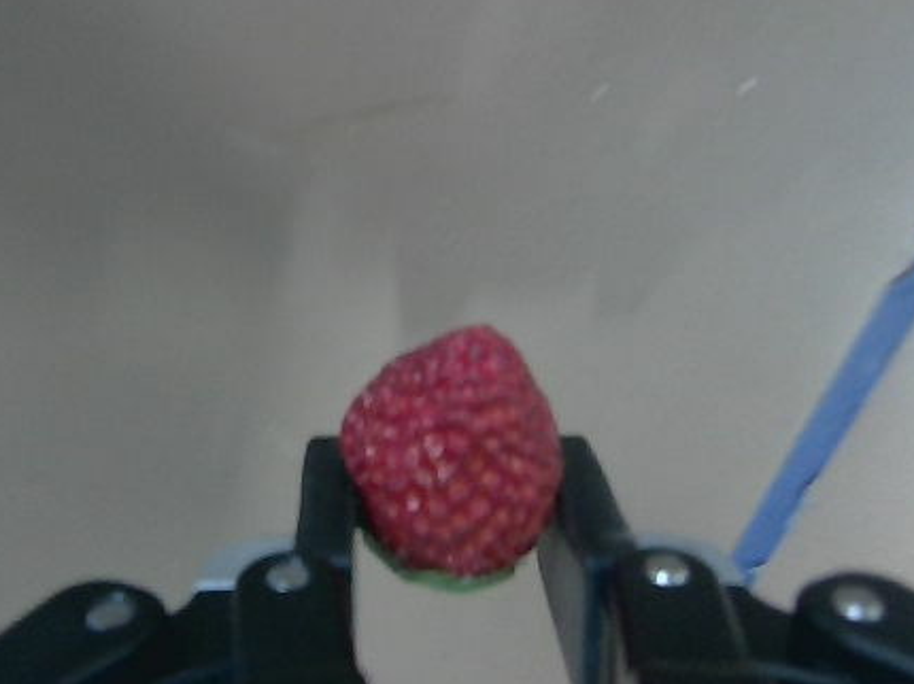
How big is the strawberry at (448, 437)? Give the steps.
Actual span ≈ 3.4 cm
Endpoints: (415, 351), (501, 572)
Span in pixels = sqrt((501 - 415)^2 + (572 - 351)^2) = 237 px
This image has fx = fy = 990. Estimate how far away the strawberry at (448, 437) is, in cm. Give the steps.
Depth = focal length * actual span / span in pixels = 990 * 3.4 / 237 = 14.2 cm
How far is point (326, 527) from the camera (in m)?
0.12
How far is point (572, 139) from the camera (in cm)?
17.3
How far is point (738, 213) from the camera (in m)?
0.18
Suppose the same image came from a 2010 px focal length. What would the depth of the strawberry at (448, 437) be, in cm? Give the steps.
Depth = focal length * actual span / span in pixels = 2010 * 3.4 / 237 = 28.8 cm
